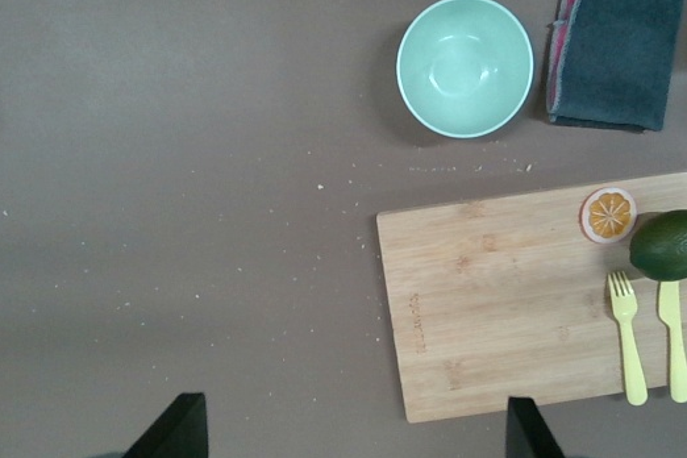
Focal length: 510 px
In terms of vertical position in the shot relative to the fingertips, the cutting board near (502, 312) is further up.
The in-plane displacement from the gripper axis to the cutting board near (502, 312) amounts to 0.126 metres right and 0.076 metres down.
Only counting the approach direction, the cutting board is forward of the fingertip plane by 0.362 metres.
